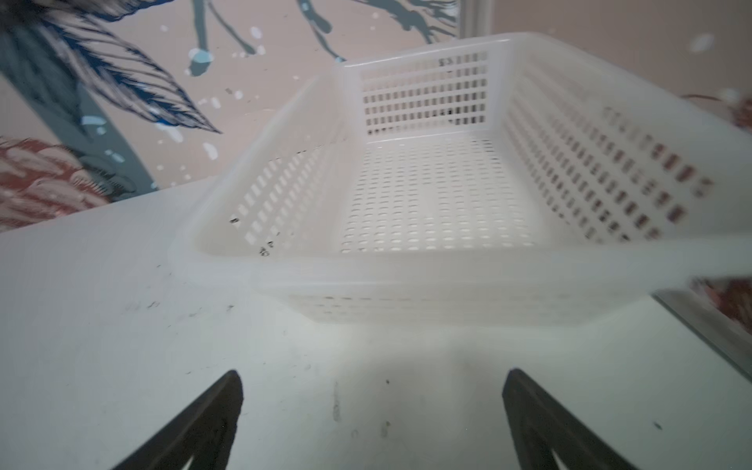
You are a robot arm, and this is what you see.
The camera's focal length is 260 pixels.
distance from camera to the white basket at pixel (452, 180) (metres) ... 0.303
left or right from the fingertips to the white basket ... right
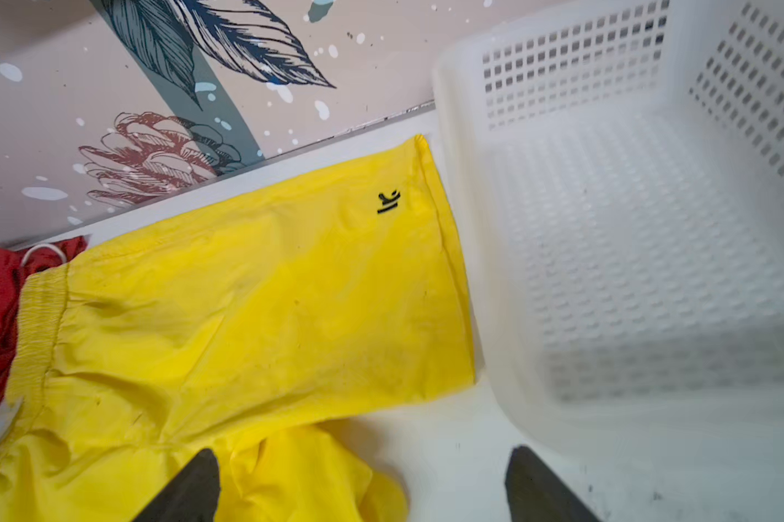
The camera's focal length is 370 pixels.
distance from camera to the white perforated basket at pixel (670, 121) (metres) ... 0.366
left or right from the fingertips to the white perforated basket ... right
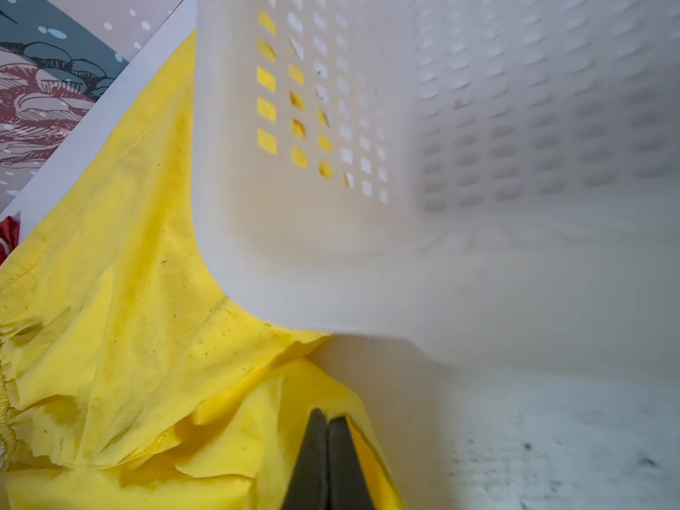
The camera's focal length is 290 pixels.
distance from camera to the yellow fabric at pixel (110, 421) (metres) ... 0.223
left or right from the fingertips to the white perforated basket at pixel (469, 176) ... right
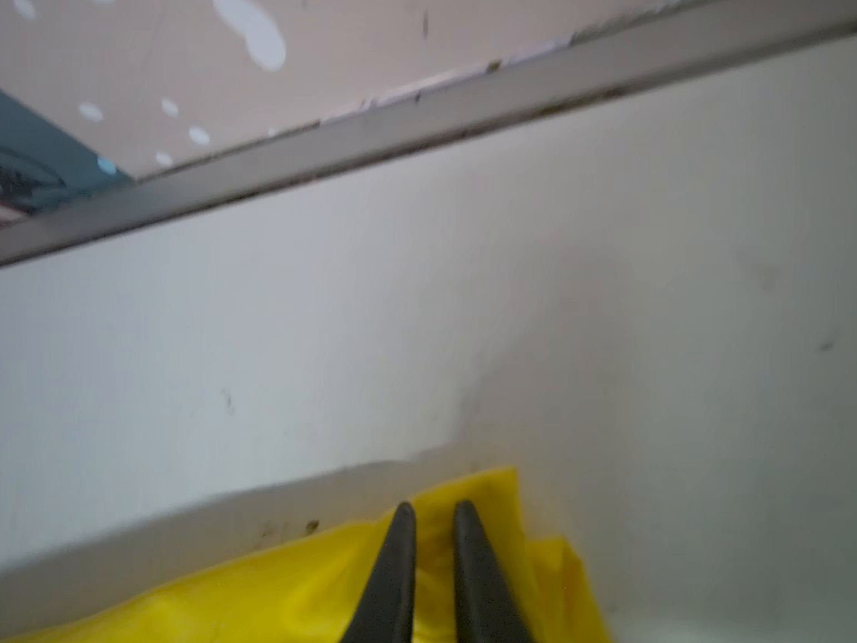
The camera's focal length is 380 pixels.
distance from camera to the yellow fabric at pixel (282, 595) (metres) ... 0.114
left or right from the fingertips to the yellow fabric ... left
